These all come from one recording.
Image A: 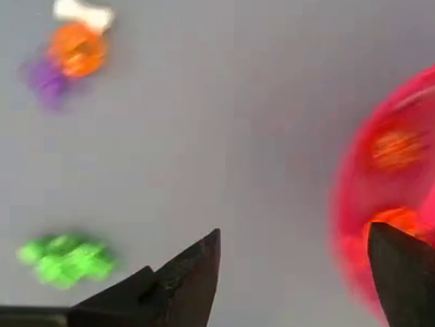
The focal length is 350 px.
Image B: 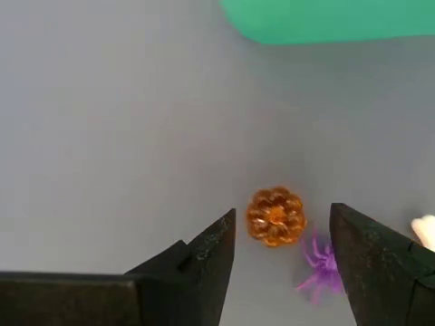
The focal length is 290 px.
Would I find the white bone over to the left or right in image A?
left
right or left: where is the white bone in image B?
right
